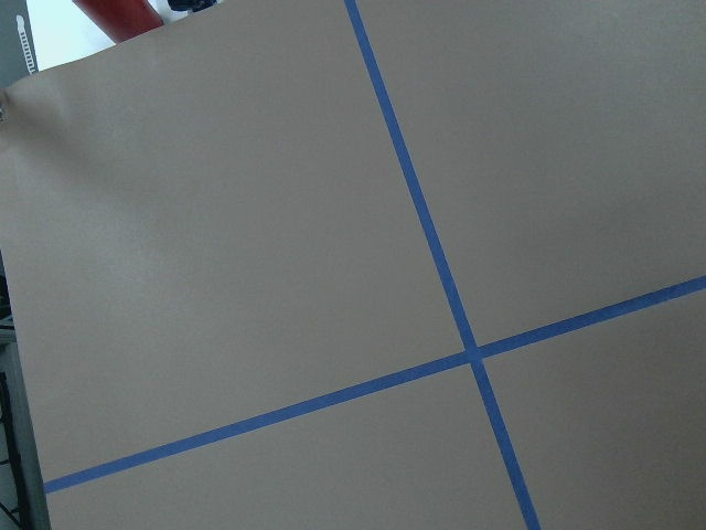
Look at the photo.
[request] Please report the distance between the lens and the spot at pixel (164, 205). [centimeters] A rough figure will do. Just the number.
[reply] 49
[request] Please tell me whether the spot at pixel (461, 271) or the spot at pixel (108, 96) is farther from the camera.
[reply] spot at pixel (108, 96)
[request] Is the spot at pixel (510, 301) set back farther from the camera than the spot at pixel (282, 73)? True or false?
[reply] False.
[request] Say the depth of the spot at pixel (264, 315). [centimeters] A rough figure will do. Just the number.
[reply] 45
